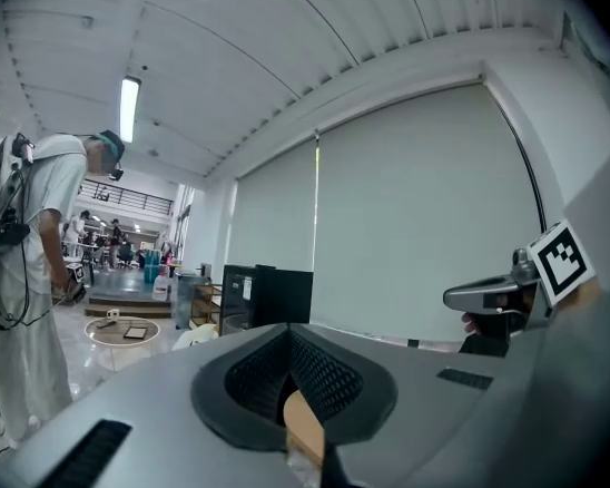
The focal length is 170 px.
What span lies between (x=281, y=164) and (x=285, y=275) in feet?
5.54

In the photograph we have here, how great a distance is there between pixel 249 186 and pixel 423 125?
7.279 feet

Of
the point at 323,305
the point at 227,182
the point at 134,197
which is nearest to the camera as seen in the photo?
the point at 323,305

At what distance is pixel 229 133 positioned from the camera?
1.98 meters

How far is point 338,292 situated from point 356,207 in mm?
672

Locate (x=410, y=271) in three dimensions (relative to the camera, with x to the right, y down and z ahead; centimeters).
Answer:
(67.8, 17.4, 99.9)

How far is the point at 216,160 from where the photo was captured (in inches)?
102.77

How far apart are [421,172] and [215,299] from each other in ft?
9.00

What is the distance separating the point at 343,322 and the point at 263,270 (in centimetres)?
84.4

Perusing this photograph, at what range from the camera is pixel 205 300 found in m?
2.13

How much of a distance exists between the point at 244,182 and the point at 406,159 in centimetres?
227.2

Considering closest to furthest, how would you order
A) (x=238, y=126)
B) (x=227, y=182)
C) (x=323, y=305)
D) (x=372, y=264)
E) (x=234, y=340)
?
(x=234, y=340), (x=372, y=264), (x=323, y=305), (x=238, y=126), (x=227, y=182)

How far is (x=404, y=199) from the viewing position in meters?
1.08

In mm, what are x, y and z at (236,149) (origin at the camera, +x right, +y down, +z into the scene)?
(-1050, -1489, 2300)

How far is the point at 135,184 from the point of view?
11.043 feet

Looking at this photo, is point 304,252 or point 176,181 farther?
point 176,181

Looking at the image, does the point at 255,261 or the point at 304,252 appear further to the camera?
the point at 255,261

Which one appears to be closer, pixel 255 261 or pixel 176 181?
pixel 255 261

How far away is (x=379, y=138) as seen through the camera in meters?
1.23

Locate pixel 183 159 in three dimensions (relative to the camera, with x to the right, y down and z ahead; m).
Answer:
(-2.211, -1.568, 2.438)

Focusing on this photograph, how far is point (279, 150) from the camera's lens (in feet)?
6.37

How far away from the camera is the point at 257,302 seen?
651mm

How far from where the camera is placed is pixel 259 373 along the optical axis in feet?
0.24
